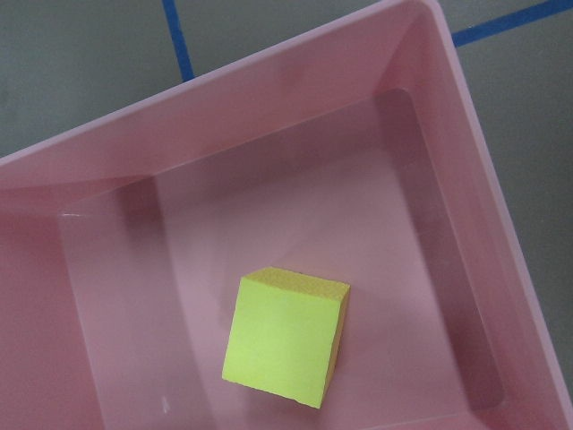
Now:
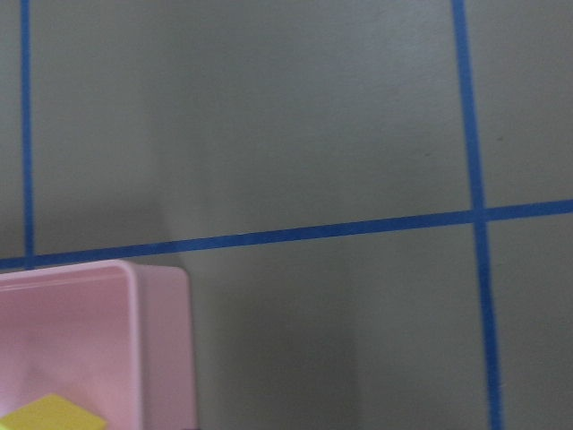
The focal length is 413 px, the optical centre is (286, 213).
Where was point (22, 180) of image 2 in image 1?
[174, 43]
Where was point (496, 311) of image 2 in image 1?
out of view
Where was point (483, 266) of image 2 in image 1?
out of view
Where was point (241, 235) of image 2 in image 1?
[470, 33]
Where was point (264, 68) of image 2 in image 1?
out of view
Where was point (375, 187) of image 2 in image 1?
out of view
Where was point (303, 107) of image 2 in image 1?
out of view
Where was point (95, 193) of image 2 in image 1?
[267, 34]
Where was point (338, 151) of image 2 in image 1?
out of view
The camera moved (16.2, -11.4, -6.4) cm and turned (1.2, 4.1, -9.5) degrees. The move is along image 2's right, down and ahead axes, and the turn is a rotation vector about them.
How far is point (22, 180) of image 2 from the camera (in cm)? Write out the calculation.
Match in image 1: (174, 43)
Lens distortion: small
Without the rotation = (174, 43) rotated by (-1.2, -4.1, 9.5) degrees = (172, 31)
Parallax in x = 172 − 22 = 150 px
Pixels from centre = 172 − 286 = -114 px
Depth = (focal length × move right − pixels from centre × move ahead) ÷ parallax = (413 × 16.2 − (-114) × (-6.4)) ÷ 150 = (6690.6 − 729.6) ÷ 150 = 5961 ÷ 150 = 39.7 cm
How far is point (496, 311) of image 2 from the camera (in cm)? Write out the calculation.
Match in image 1: out of view, so can't triangulate
Depth by eye ≈ 31.7 cm
